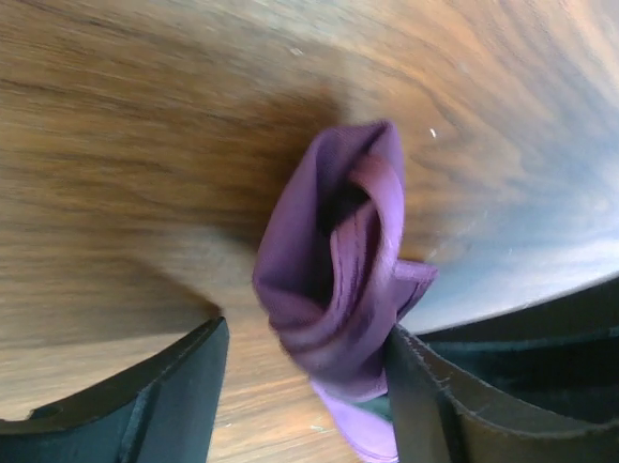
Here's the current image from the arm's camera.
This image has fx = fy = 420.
Measured left/right from the fingertips, the soft plum-purple cloth napkin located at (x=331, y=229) sits 0.9 centimeters right.
